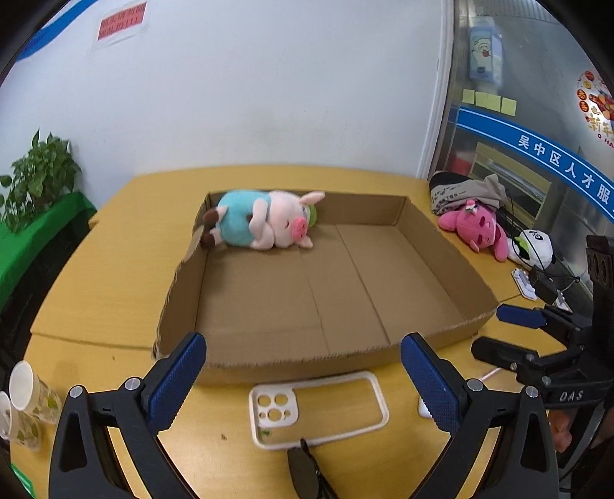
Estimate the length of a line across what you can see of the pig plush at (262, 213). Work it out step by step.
Physical span ~ 10.2 cm
Edges: (261, 250), (263, 192)
Span in the image = sqrt((263 - 261)**2 + (250 - 192)**2) = 58 px
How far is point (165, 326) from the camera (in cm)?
21.3
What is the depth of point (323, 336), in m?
0.304
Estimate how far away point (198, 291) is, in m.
0.327
